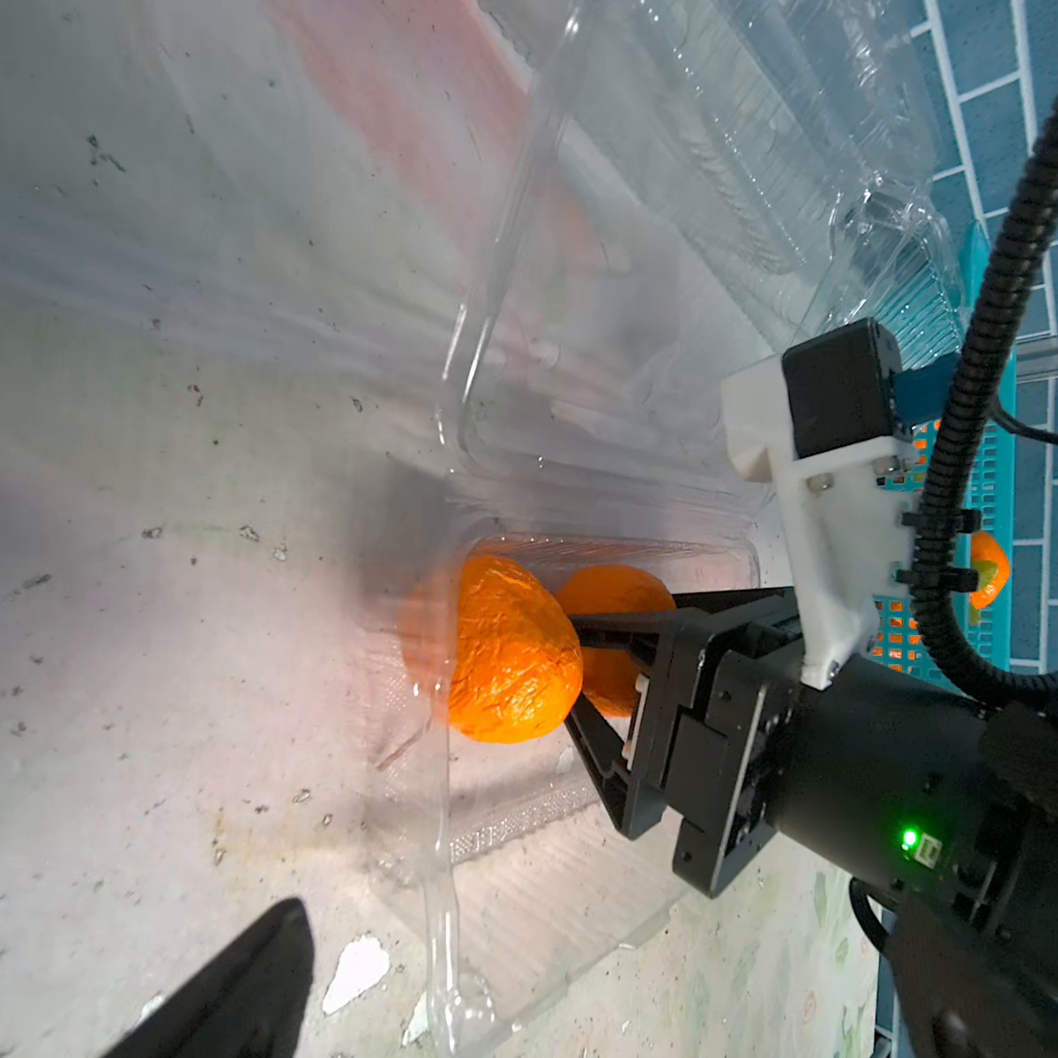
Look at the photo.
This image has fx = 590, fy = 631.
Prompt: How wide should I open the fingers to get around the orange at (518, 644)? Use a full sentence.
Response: A grasp on the orange at (518, 644) requires a jaw opening of about 3.6 cm.

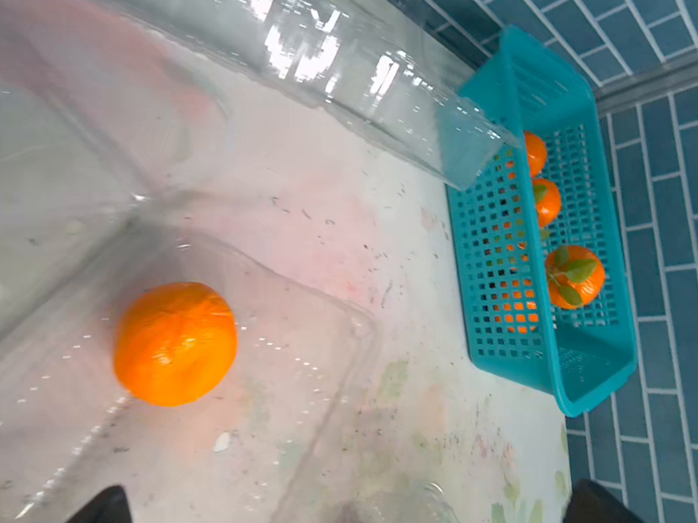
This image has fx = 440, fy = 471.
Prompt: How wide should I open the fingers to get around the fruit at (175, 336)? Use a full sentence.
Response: A grasp on the fruit at (175, 336) requires a jaw opening of about 5.7 cm.

